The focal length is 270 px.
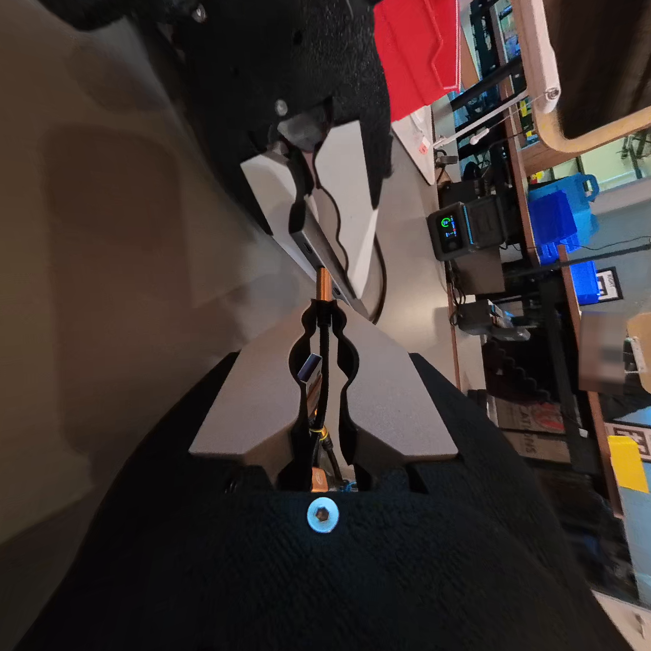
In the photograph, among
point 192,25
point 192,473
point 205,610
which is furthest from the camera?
point 192,25

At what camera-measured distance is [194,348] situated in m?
0.136

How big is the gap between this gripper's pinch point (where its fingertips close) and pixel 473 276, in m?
0.474

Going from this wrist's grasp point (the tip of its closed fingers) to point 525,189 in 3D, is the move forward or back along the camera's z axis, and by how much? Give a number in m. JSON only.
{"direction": "forward", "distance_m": 1.431}

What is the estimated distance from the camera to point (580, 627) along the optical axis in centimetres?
4.0

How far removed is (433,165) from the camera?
48.5 centimetres

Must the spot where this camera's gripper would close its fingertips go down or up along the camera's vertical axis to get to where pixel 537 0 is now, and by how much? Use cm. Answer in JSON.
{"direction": "up", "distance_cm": 35.2}

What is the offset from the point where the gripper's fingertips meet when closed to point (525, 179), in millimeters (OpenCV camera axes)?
(1203, -865, 1493)

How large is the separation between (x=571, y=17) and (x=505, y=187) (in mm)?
1653

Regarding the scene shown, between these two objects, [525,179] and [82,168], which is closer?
[82,168]

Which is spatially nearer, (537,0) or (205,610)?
(205,610)

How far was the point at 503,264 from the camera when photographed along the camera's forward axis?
1793 millimetres

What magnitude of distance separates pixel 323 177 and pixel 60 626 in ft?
0.526

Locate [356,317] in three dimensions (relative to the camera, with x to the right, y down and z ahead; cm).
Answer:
(1.3, -0.3, 11.6)

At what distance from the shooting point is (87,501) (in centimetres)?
10.0

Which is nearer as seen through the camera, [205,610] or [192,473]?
[205,610]

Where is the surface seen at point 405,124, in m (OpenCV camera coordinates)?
(0.118, -0.296, 0.403)

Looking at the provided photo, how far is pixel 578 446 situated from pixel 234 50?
1746mm

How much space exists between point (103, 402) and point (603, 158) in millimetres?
5972

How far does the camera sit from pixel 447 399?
0.256 ft

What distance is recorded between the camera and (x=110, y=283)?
11.4 cm

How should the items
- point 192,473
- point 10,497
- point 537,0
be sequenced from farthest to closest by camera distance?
point 537,0
point 10,497
point 192,473

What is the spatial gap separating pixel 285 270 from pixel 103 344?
11.1cm

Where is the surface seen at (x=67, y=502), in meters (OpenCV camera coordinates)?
(-0.091, 0.062, 0.096)

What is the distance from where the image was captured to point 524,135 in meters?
2.315

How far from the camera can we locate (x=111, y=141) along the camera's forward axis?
12.3 centimetres

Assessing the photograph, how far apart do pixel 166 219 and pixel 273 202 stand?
5.5 cm
